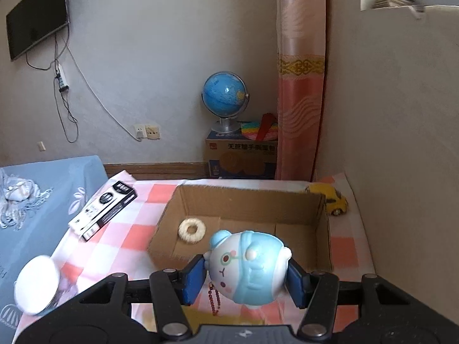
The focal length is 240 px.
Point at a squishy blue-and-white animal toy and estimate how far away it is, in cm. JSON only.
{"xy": [249, 270], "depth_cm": 11.3}
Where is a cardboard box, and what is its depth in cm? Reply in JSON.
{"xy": [241, 192], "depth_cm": 35.4}
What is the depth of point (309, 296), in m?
0.09
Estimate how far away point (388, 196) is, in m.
0.30
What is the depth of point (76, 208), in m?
0.71
